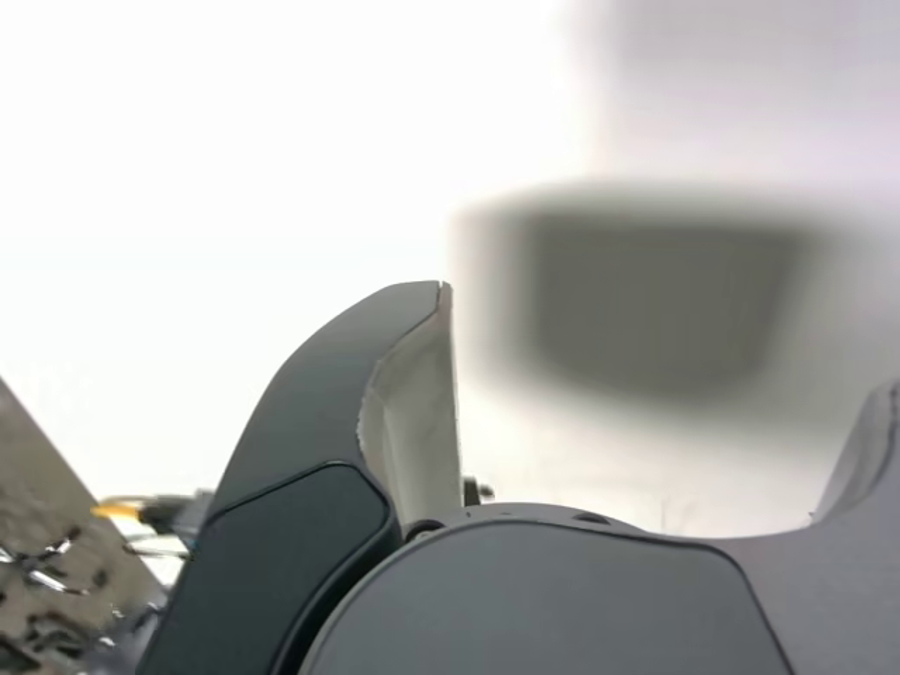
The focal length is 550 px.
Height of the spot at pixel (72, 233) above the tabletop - 0.0 cm
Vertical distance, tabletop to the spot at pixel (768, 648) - 15.4 cm
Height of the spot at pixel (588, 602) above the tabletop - 15.3 cm
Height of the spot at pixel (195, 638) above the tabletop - 16.2 cm
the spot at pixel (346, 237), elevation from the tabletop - 0.0 cm
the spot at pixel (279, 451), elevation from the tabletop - 13.7 cm
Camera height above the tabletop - 18.2 cm
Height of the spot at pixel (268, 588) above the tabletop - 15.6 cm
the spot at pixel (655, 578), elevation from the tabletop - 14.9 cm
